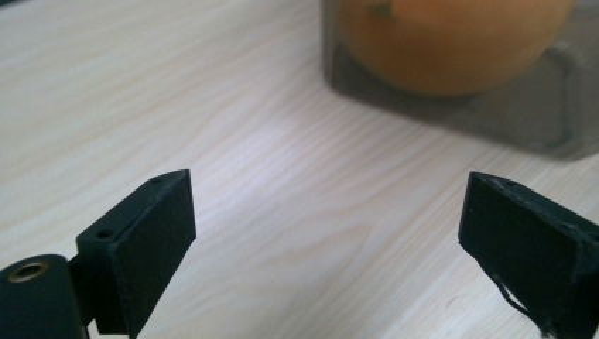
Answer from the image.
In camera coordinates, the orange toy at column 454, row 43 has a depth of 17.6 centimeters.
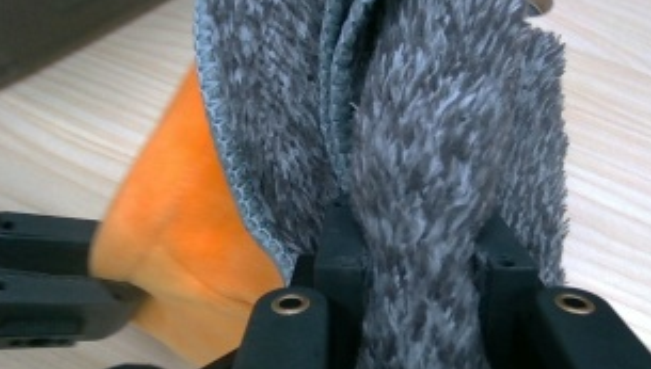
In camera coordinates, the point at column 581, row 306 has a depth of 6.7 centimeters.
